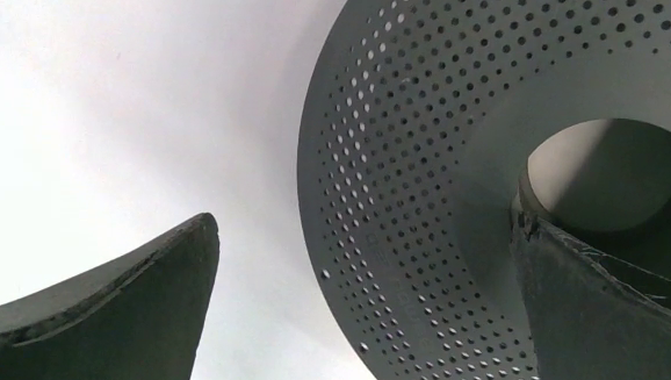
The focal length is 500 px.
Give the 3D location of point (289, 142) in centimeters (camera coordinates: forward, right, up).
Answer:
(24.9, -2.2, 2.4)

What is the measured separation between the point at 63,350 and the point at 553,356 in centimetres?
10.1

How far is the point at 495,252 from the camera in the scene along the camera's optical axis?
0.166 m

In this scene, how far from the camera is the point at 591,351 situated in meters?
0.095

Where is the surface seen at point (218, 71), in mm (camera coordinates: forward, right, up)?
(256, -59, 61)

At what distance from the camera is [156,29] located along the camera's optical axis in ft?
0.874

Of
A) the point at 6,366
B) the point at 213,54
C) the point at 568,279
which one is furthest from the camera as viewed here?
the point at 213,54

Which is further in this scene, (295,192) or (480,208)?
(295,192)

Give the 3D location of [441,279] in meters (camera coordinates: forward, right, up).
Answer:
(0.176, 0.038, -0.031)

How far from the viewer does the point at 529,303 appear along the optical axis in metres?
0.132

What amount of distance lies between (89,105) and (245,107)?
0.111 meters

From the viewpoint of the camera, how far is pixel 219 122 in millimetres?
265

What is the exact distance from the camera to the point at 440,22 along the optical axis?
155 mm

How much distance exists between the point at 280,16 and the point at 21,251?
271mm

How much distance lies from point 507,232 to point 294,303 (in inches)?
5.76

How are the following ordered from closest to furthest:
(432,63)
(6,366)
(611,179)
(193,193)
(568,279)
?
(6,366), (568,279), (432,63), (611,179), (193,193)

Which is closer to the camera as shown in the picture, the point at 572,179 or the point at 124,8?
the point at 572,179

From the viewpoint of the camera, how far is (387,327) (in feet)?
0.635

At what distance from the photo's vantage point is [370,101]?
0.561 feet

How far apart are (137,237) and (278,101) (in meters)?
0.136

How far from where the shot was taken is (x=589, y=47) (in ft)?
0.459

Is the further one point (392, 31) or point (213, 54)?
point (213, 54)
